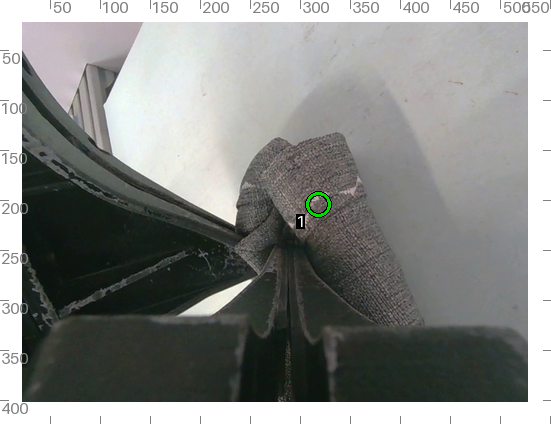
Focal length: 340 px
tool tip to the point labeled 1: 43 mm
